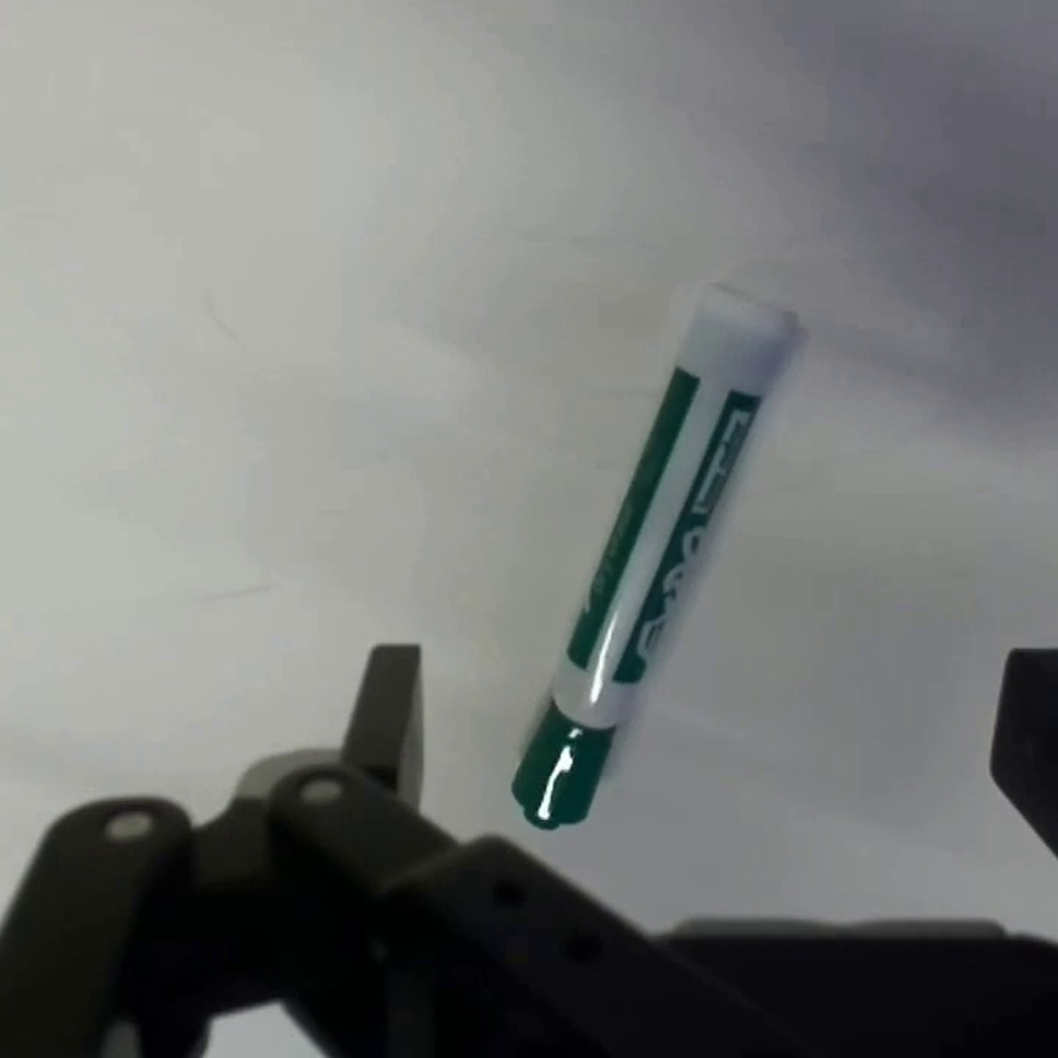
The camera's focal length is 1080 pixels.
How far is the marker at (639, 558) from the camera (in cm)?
21.6
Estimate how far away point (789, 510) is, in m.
0.23
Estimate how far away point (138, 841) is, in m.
0.10
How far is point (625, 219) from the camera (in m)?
0.21
